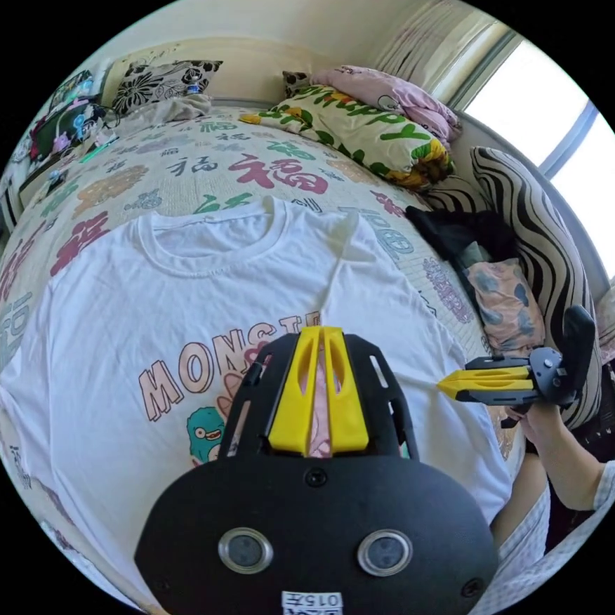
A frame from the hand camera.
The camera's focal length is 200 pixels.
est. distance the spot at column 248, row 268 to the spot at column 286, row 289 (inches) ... 2.0
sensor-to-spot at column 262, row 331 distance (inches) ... 7.5
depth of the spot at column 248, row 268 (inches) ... 8.6
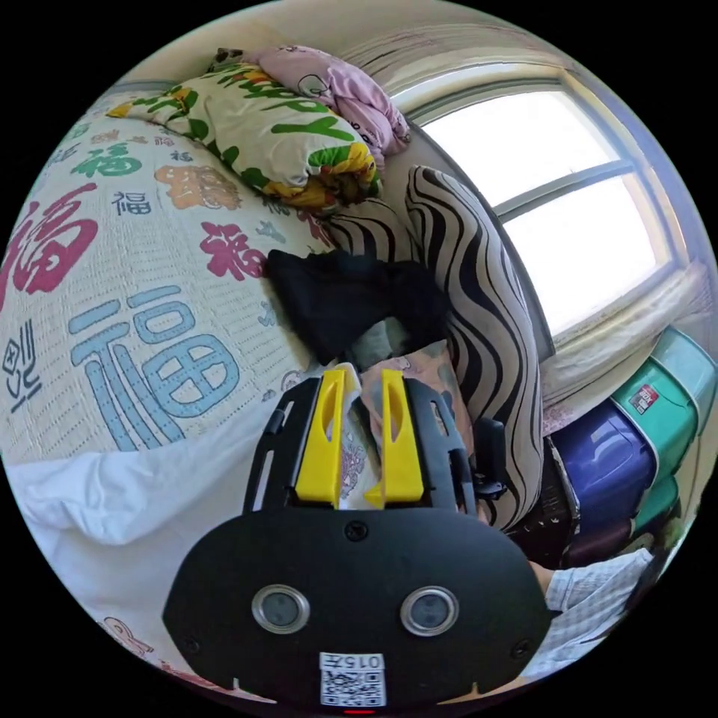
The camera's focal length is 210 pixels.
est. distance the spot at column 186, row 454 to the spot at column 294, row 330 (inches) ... 8.6
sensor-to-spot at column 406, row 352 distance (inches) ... 16.6
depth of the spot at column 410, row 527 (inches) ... 1.8
